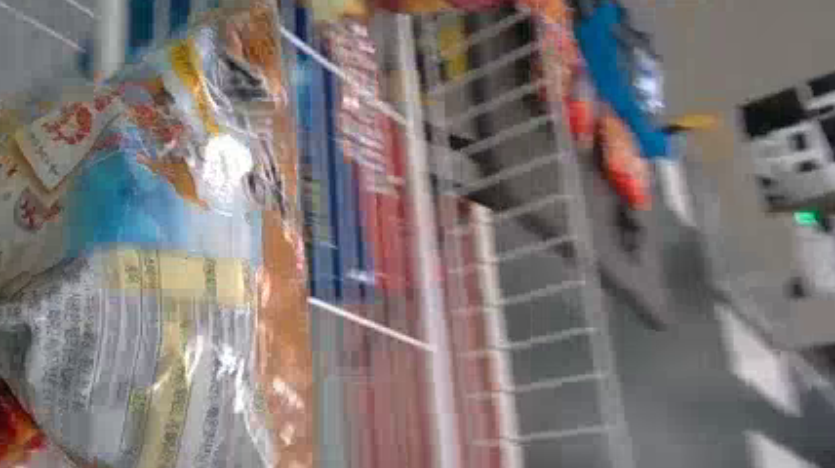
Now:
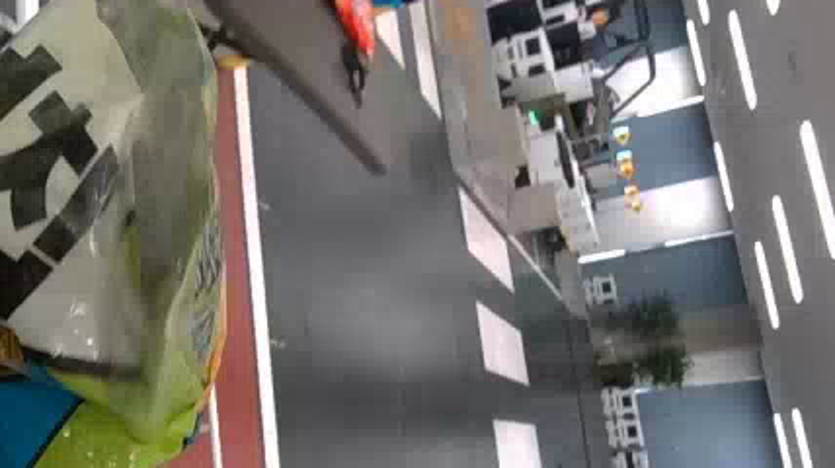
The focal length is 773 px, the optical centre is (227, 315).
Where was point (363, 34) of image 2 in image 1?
[637, 191]
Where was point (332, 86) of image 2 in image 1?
[609, 251]
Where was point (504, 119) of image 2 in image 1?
[770, 225]
